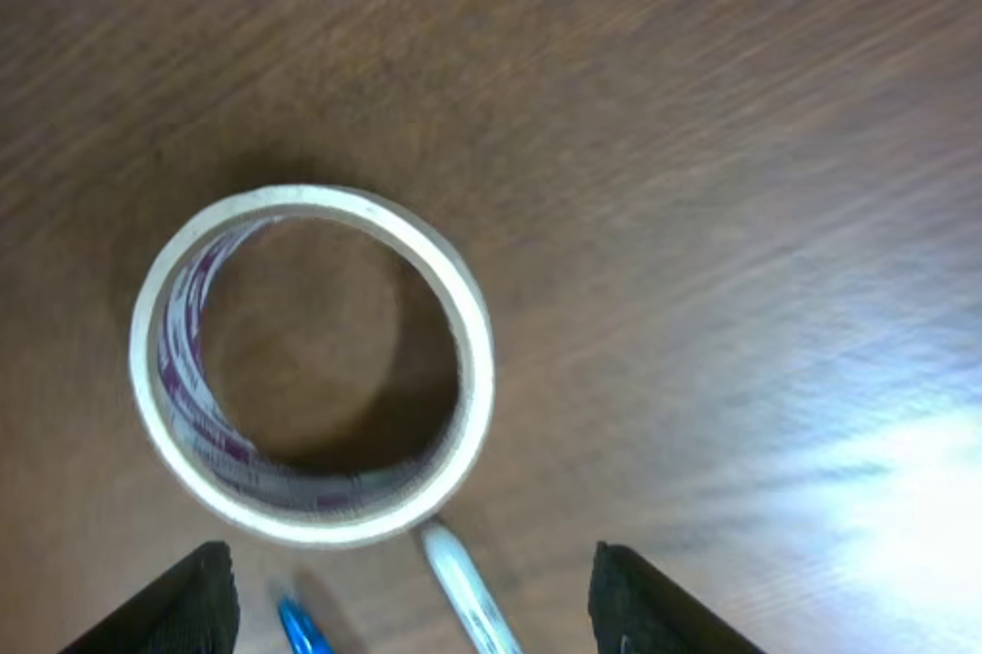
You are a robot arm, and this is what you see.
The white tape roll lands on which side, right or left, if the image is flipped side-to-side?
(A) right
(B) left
(A) right
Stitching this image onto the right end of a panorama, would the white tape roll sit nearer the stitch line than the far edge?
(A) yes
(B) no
(A) yes
